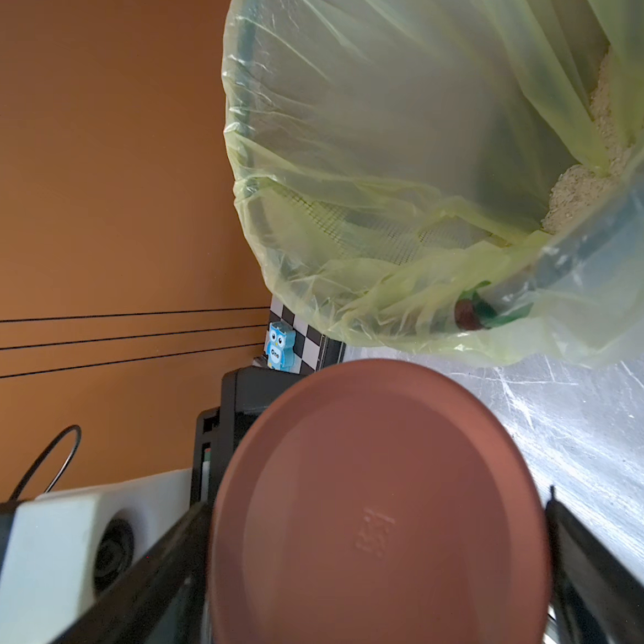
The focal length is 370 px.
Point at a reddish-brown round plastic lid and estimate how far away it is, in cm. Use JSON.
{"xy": [379, 526], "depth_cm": 8.2}
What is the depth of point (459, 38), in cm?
24.6
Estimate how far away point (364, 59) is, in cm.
24.1
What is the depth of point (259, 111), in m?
0.223
